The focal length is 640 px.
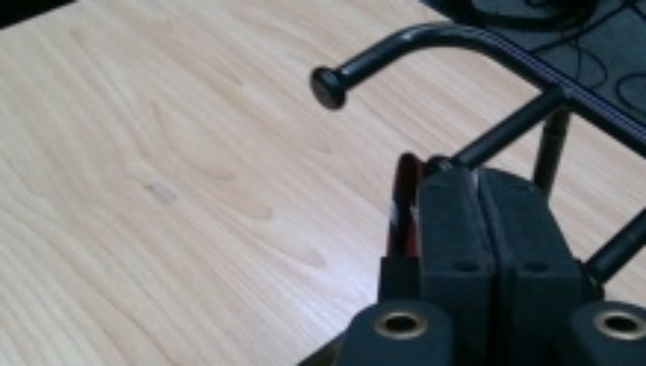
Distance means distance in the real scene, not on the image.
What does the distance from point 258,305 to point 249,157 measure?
0.114m

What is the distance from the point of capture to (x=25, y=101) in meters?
0.487

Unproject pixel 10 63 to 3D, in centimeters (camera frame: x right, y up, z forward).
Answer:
(-22.9, 8.8, 51.8)

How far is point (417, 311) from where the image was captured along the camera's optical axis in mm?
75

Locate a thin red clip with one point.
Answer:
(405, 208)

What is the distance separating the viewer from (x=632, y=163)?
1.346 ft

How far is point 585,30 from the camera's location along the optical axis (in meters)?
1.587

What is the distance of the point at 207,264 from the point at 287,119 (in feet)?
0.419

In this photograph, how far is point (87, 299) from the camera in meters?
0.368

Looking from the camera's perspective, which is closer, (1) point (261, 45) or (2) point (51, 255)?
(2) point (51, 255)

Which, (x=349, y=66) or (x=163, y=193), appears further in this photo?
(x=163, y=193)

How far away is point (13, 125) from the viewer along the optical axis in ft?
1.541

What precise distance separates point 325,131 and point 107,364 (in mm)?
201

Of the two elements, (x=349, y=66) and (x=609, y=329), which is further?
(x=349, y=66)

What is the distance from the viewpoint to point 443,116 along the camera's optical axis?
45.3 centimetres

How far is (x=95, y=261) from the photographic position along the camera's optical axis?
38.5cm

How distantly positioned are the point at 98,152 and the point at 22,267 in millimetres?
93

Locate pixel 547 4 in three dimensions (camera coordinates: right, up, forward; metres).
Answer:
(0.591, 0.471, 1.631)
